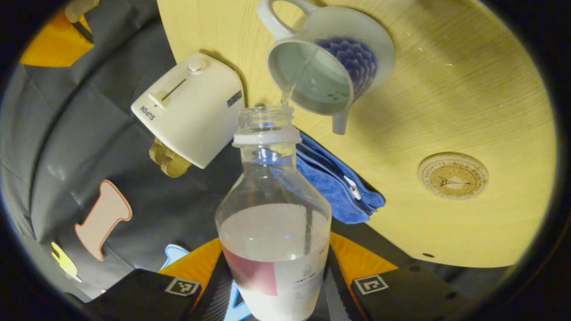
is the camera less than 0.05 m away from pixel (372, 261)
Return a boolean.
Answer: false
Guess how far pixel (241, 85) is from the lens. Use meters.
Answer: 0.274 m
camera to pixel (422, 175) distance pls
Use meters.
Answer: 0.205 m
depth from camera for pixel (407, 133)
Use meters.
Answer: 0.174 m
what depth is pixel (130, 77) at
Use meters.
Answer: 0.314 m
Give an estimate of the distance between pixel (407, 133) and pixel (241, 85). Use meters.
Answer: 0.250 m
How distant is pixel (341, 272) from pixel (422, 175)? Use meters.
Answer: 0.203 m
